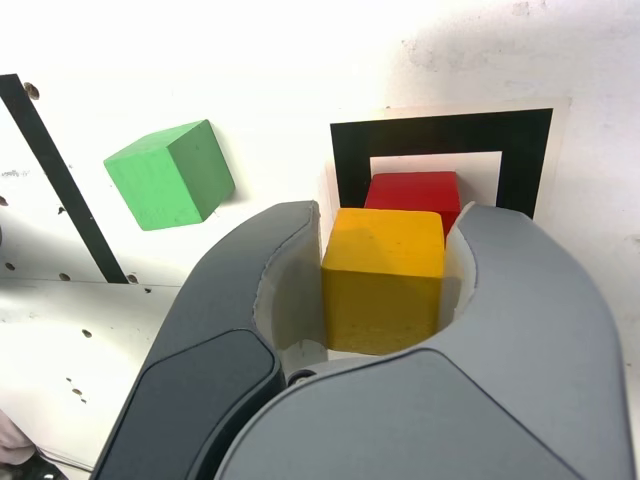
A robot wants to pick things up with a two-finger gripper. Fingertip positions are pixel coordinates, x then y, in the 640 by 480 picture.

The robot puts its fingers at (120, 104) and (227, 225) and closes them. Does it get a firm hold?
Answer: Yes

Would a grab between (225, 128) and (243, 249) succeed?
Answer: No

